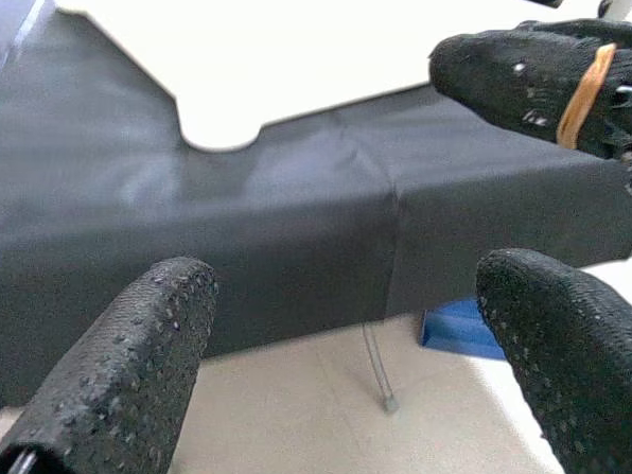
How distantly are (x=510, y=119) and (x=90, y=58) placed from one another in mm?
391

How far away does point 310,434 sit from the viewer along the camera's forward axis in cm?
86.3

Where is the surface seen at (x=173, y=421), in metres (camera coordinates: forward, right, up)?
(0.072, -0.024, -0.031)

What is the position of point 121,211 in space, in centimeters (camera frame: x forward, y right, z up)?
(24.2, -11.0, 1.4)

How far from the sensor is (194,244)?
232mm

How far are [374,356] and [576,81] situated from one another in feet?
2.77

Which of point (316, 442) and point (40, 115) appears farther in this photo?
point (316, 442)

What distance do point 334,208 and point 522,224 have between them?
134mm

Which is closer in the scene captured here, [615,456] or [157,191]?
[615,456]

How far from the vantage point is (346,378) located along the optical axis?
37.70 inches

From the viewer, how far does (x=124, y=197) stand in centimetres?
24.9

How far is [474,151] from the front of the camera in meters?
0.31

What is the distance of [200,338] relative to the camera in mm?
88

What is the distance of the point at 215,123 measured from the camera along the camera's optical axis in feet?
0.96

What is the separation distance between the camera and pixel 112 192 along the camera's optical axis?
0.828 feet

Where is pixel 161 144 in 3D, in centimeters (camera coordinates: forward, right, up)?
(29.2, -10.5, 6.3)

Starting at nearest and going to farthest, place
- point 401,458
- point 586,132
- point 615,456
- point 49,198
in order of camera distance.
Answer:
point 615,456, point 586,132, point 49,198, point 401,458

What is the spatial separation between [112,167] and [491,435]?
2.991 feet

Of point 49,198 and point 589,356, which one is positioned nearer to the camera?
point 589,356

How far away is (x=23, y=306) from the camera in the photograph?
0.21m

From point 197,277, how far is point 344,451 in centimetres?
86.4

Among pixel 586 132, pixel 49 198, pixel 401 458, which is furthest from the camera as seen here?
pixel 401 458
